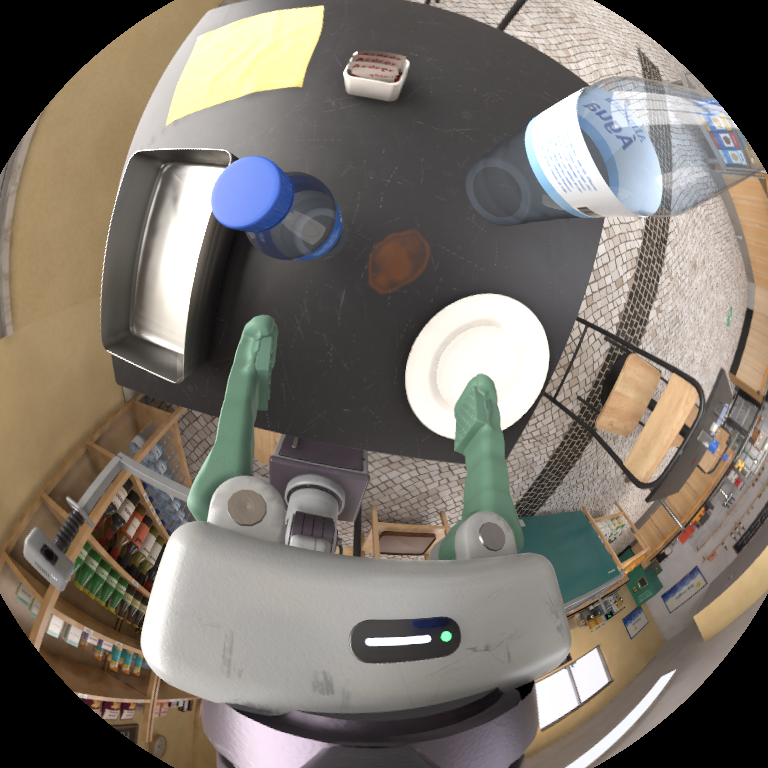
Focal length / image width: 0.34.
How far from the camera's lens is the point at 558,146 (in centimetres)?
8.2

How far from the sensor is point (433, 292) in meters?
0.28

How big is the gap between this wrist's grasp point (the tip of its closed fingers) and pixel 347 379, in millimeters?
187

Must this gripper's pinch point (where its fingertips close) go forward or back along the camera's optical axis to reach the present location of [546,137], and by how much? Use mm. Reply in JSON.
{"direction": "back", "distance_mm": 50}

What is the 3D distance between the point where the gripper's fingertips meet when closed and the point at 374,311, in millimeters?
165

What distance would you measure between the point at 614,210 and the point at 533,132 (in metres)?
0.07

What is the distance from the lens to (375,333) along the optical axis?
29.5 centimetres

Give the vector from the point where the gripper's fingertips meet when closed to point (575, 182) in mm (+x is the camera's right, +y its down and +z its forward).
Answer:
(117, -109, -43)

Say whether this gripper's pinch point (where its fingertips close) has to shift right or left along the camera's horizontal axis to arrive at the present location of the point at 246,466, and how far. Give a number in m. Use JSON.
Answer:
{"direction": "left", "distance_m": 0.031}

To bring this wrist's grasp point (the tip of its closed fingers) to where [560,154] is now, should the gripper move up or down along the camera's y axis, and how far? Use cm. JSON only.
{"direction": "up", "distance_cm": 12.3}

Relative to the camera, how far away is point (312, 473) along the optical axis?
47.7 cm

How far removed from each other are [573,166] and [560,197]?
0.113 feet

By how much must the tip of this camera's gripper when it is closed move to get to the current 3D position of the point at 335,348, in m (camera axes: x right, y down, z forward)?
(-0.051, -0.032, 0.165)

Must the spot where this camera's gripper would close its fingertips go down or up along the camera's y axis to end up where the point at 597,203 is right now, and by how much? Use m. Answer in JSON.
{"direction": "up", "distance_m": 0.099}

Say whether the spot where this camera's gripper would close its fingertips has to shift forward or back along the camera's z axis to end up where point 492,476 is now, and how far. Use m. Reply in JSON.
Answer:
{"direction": "back", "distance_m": 0.051}

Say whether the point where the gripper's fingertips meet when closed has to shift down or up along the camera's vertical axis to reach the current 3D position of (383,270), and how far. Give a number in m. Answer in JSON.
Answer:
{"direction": "up", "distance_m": 0.112}

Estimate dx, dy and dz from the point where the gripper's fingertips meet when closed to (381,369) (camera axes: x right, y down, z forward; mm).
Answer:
(2, -9, 180)

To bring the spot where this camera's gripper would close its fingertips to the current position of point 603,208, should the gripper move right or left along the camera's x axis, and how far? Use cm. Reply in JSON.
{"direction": "right", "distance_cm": 13.9}

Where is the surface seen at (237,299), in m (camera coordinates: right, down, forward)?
(-0.170, -0.098, 0.263)

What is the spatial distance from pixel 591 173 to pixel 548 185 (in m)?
0.04
